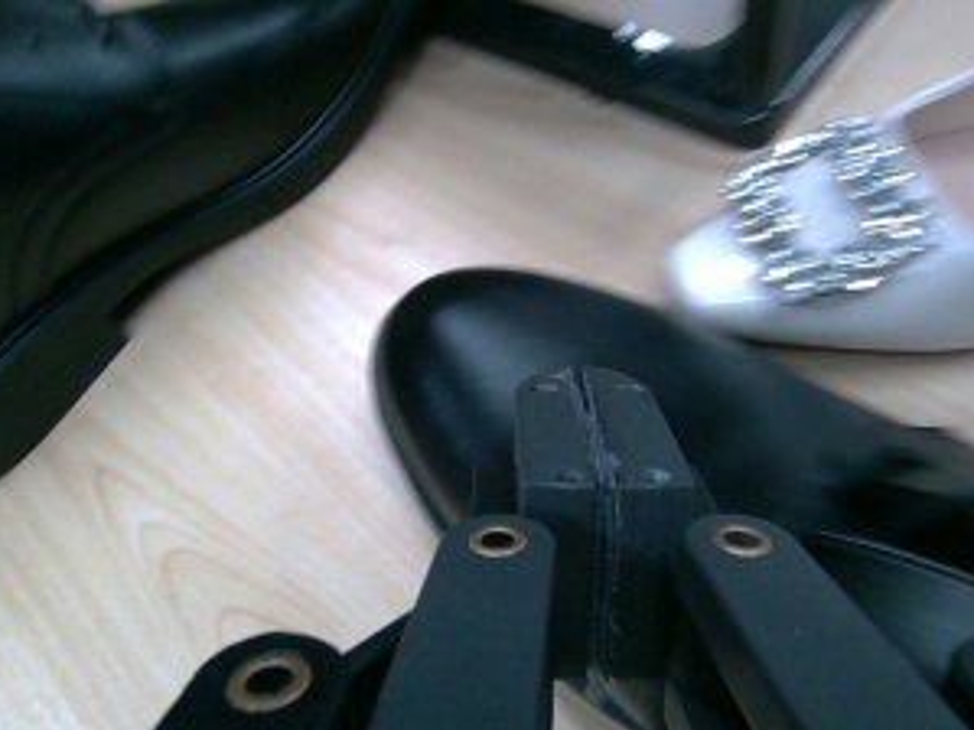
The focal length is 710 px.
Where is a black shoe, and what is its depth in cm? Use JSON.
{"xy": [969, 555], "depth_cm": 10.7}
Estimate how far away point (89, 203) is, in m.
0.230
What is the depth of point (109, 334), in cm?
25.8
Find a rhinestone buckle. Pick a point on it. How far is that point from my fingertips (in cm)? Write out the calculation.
Where the fingertips would meet: pixel (575, 432), depth ≈ 11.2 cm
Rhinestone buckle: pixel (806, 272), depth ≈ 18.8 cm
Ahead = object depth − fingertip depth = 18.8 − 11.2 = 7.6 cm
Right of the fingertips ≈ 6.7 cm
Down from the fingertips ≈ -3.8 cm
Straight-line distance = √(ahead² + right² + down²) = √(7.6² + 6.7² + (-3.8)²) = 10.8 cm
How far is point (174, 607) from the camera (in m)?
0.211
